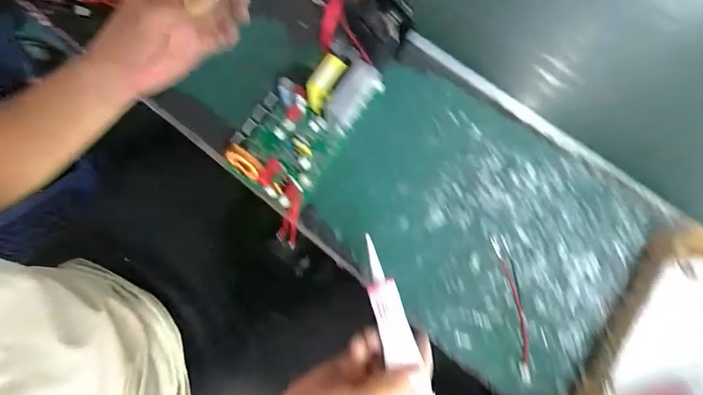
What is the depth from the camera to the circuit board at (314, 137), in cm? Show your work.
Edges: (378, 70), (281, 238)
Actual size across the view ~ 21.5 cm
Apparent size = sqrt((378 - 281)**2 + (238 - 70)**2) = 194 px
Focal length ~ 380 px
Distance from the camera = focal length * actual size / apparent size = 380 * 21.5 / 194 = 42.1 cm
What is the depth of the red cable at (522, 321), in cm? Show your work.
Edges: (495, 237), (529, 378)
Actual size across the view ~ 15.0 cm
Apparent size = sqrt((529 - 495)**2 + (378 - 237)**2) = 145 px
Distance from the camera = focal length * actual size / apparent size = 380 * 15.0 / 145 = 39.3 cm
